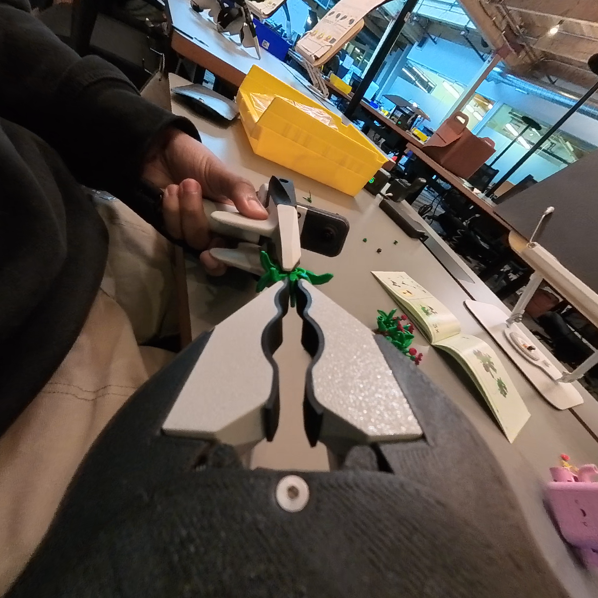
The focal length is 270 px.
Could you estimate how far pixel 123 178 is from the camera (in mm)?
228

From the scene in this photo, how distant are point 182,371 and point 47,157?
230 mm

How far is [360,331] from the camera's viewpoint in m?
0.097

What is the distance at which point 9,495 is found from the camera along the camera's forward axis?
134 millimetres

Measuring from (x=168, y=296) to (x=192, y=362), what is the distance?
0.818 feet

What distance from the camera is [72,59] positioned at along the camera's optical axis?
234 millimetres

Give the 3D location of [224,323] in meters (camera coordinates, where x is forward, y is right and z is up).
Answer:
(0.099, -0.027, -0.009)

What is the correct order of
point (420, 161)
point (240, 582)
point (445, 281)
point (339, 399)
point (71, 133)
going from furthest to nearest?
point (420, 161) → point (445, 281) → point (71, 133) → point (339, 399) → point (240, 582)

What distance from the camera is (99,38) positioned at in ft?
2.764

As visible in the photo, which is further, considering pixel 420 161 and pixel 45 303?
pixel 420 161

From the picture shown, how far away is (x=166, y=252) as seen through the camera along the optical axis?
306mm

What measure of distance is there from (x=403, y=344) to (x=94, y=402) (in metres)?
0.256

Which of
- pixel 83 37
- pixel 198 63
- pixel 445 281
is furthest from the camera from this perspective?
pixel 83 37

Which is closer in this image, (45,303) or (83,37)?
(45,303)

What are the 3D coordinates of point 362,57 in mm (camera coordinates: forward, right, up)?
(5134, 1158, 4391)

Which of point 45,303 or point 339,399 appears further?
point 45,303

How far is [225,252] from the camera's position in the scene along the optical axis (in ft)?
0.657

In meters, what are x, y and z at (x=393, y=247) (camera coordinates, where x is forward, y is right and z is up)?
(0.561, 0.192, 0.101)

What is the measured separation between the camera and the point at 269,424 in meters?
0.073

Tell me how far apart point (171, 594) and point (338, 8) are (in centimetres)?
179.5

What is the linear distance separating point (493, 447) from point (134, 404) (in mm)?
352

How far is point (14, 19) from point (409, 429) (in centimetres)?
40.0

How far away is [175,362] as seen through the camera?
8.1cm
